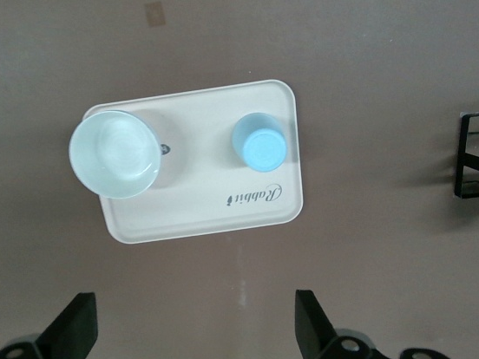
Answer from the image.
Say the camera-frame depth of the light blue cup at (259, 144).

about 41.3 cm

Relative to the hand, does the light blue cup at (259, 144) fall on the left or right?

right

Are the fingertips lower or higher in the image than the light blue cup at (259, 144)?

lower

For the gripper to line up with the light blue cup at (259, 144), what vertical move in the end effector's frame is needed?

up: 7.2 cm

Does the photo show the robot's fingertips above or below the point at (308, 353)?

above

